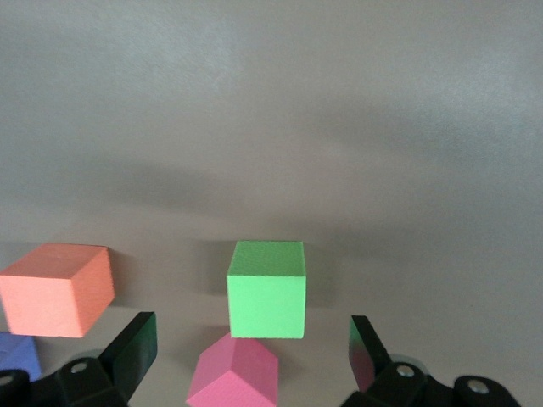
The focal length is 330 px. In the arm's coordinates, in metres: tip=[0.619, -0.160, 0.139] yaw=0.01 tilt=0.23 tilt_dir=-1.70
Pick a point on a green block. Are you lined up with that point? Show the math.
Green block: at (266, 288)
Where the gripper would land: (268, 225)
Offset right in the image ≈ 0.002 m
Offset up in the image ≈ -0.028 m
Image right, in the arm's axes = (cos(yaw), sin(yaw)) = (cos(0.01), sin(0.01)) = (1.000, 0.010)
Image up, in the arm's axes = (-sin(yaw), cos(yaw)) = (-0.010, 1.000)
Move = offset right * image right + offset up * image up = 0.002 * (1.000, 0.010) + (-0.028) * (-0.010, 1.000) = (0.002, -0.028) m
New position = tip + move = (0.619, -0.160) + (0.002, -0.028) = (0.621, -0.188) m
Length of the move = sqrt(0.002^2 + (-0.028)^2) = 0.028 m
Lined up (within 0.02 m)? 0.028 >= 0.02, so no
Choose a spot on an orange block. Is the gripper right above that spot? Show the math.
Orange block: at (58, 288)
Where the gripper would land: (268, 225)
Offset right in the image ≈ -0.168 m
Offset up in the image ≈ -0.033 m
Image right, in the arm's axes = (cos(yaw), sin(yaw)) = (cos(0.01), sin(0.01)) = (1.000, 0.010)
Image up, in the arm's axes = (-sin(yaw), cos(yaw)) = (-0.010, 1.000)
Move = offset right * image right + offset up * image up = -0.168 * (1.000, 0.010) + (-0.033) * (-0.010, 1.000) = (-0.168, -0.035) m
New position = tip + move = (0.619, -0.160) + (-0.168, -0.035) = (0.451, -0.195) m
Length of the move = sqrt((-0.168)^2 + (-0.035)^2) = 0.172 m
Lined up (within 0.02 m)? 0.172 >= 0.02, so no
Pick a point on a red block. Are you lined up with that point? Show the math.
Red block: at (233, 374)
Where the gripper would land: (268, 225)
Offset right in the image ≈ -0.030 m
Offset up in the image ≈ -0.121 m
Image right, in the arm's axes = (cos(yaw), sin(yaw)) = (cos(0.01), sin(0.01)) = (1.000, 0.010)
Image up, in the arm's axes = (-sin(yaw), cos(yaw)) = (-0.010, 1.000)
Move = offset right * image right + offset up * image up = -0.030 * (1.000, 0.010) + (-0.121) * (-0.010, 1.000) = (-0.029, -0.121) m
New position = tip + move = (0.619, -0.160) + (-0.029, -0.121) = (0.590, -0.281) m
Length of the move = sqrt((-0.029)^2 + (-0.121)^2) = 0.124 m
Lined up (within 0.02 m)? 0.124 >= 0.02, so no
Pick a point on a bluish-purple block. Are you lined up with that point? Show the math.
Bluish-purple block: at (17, 356)
Where the gripper would land: (268, 225)
Offset right in the image ≈ -0.265 m
Offset up in the image ≈ -0.142 m
Image right, in the arm's axes = (cos(yaw), sin(yaw)) = (cos(0.01), sin(0.01)) = (1.000, 0.010)
Image up, in the arm's axes = (-sin(yaw), cos(yaw)) = (-0.010, 1.000)
Move = offset right * image right + offset up * image up = -0.265 * (1.000, 0.010) + (-0.142) * (-0.010, 1.000) = (-0.264, -0.145) m
New position = tip + move = (0.619, -0.160) + (-0.264, -0.145) = (0.355, -0.305) m
Length of the move = sqrt((-0.264)^2 + (-0.145)^2) = 0.301 m
Lined up (within 0.02 m)? 0.301 >= 0.02, so no
